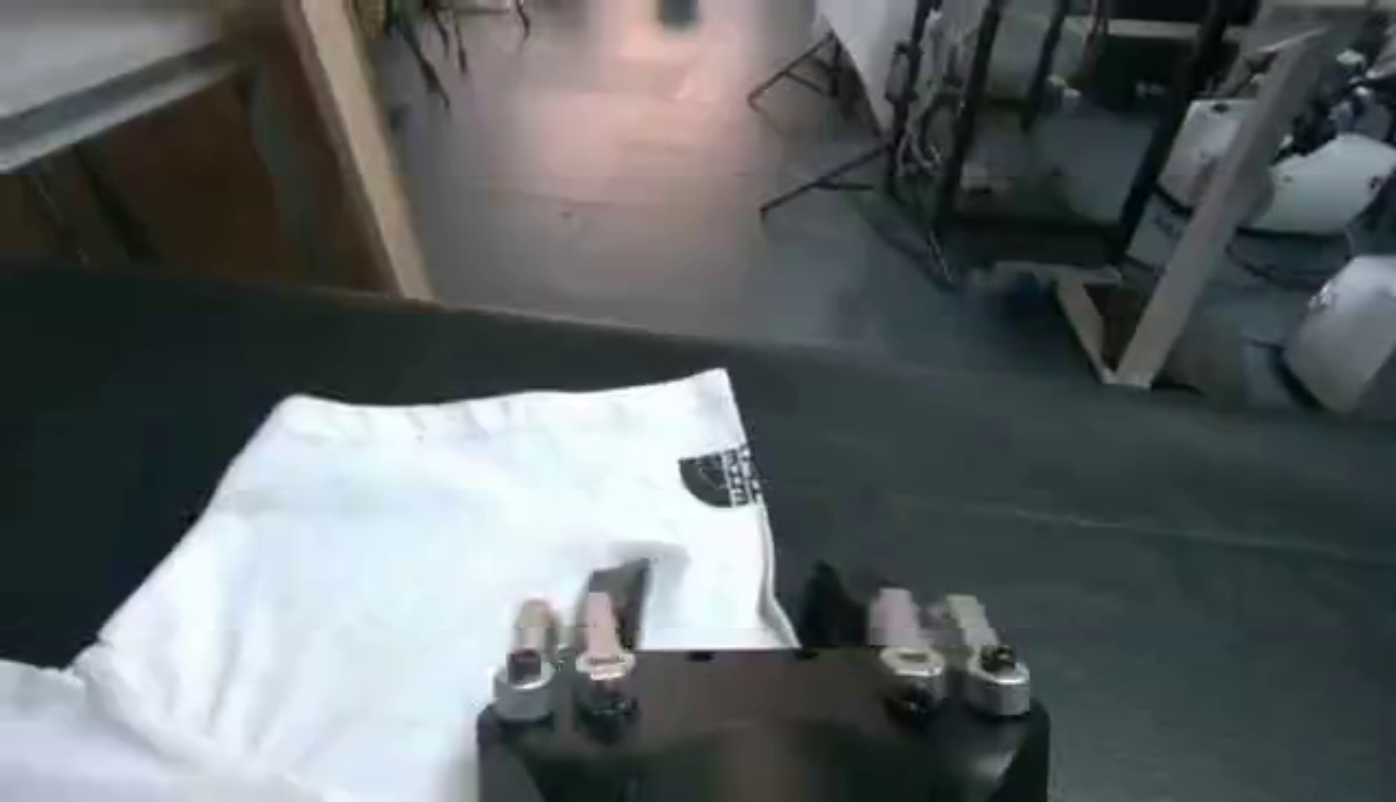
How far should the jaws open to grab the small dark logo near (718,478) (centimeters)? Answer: Something like 2.4 centimeters.
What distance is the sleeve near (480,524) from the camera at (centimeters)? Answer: 21.9 centimeters, roughly.
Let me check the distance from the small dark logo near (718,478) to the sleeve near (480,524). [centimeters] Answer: It comes to 7.7 centimeters.
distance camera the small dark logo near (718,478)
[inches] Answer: It's roughly 9.3 inches from the lens.
